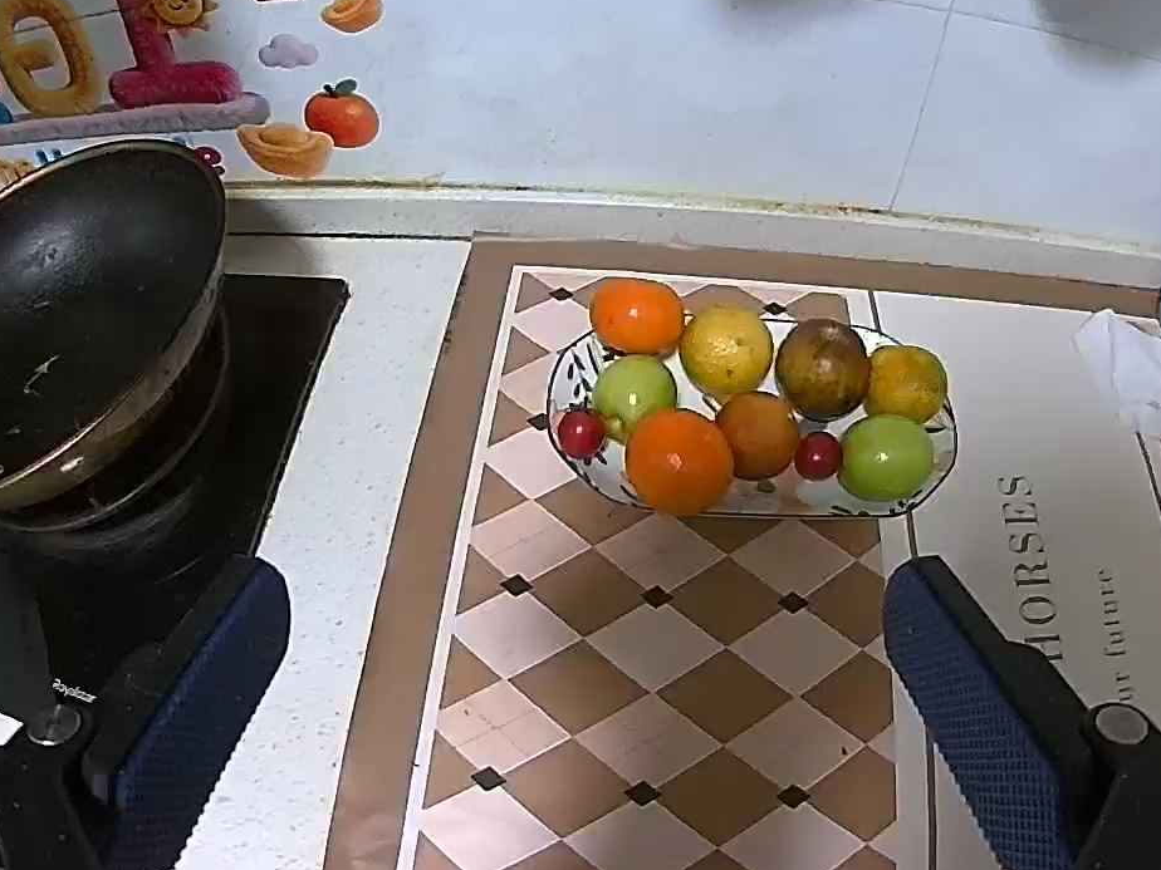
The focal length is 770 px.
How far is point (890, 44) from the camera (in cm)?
47.1
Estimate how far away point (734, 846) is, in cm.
33.5
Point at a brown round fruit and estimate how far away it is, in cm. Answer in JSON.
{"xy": [819, 365], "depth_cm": 46.7}
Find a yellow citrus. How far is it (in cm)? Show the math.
Location: (725, 347)
Opposite edges: (685, 367), (769, 331)
Span in the image = sqrt((769 - 685)**2 + (367 - 331)**2) = 91 px
Physical span ~ 5.9 cm
Depth = focal length * physical span / span in the image = 770 * 5.9 / 91 = 49.9 cm
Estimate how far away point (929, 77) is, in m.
0.487
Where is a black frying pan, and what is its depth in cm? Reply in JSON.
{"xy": [57, 325], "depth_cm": 48.7}
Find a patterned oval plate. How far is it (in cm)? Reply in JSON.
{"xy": [945, 460], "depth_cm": 45.6}
